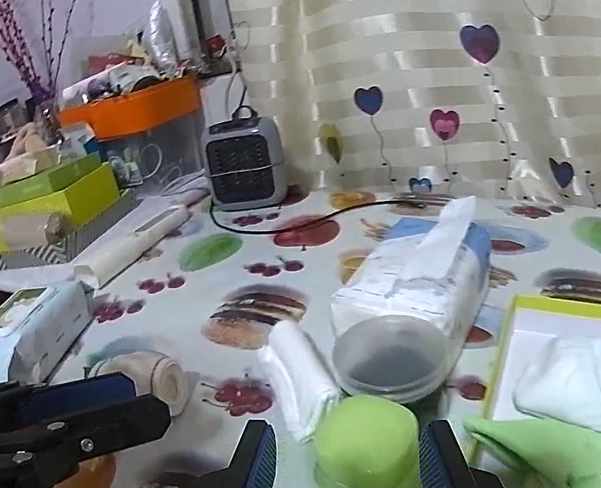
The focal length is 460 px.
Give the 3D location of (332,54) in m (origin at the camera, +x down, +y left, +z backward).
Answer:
(-0.310, -0.045, -0.706)

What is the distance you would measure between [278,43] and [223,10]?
325mm

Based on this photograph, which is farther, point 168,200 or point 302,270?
point 168,200

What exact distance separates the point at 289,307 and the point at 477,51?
50.7cm

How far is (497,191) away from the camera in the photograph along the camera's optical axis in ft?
2.313

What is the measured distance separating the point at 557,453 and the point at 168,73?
91.2 centimetres

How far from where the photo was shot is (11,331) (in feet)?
1.220

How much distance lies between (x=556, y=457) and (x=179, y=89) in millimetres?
889

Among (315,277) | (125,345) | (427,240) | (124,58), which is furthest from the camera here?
(124,58)

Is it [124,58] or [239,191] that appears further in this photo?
[124,58]

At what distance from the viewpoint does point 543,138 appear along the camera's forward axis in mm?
632

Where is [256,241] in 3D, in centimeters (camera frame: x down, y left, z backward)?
(-0.4, 5.6, -58.7)

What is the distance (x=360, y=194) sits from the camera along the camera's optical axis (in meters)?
0.676

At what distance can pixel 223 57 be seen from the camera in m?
0.915

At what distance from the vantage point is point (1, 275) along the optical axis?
722 millimetres

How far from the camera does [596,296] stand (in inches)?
14.10

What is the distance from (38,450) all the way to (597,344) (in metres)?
0.294

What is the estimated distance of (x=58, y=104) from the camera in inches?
35.85

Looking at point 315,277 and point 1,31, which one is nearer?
point 315,277

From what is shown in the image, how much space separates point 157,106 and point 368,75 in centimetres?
40.3

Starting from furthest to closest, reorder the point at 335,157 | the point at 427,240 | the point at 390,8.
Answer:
the point at 335,157, the point at 390,8, the point at 427,240

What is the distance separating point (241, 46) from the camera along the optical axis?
2.353 ft

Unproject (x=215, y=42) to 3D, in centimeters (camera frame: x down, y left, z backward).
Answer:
(-44.3, 18.9, -92.9)
